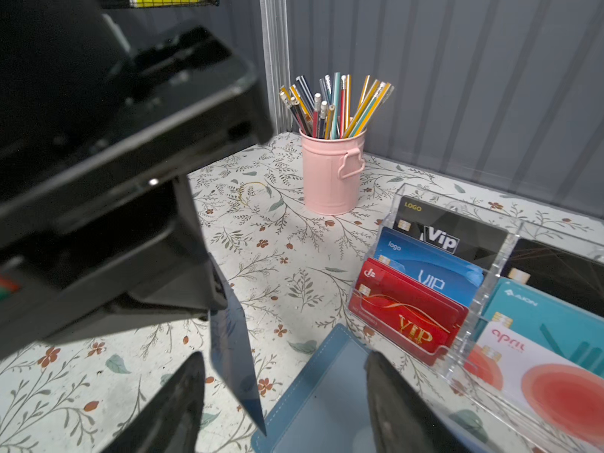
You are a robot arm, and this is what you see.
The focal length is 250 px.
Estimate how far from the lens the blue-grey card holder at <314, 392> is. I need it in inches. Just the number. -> 7.4
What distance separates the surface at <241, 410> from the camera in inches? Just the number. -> 8.2
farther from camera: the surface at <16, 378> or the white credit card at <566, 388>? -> surface at <16, 378>
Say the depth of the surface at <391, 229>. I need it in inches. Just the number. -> 10.1
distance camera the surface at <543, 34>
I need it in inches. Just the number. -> 14.0
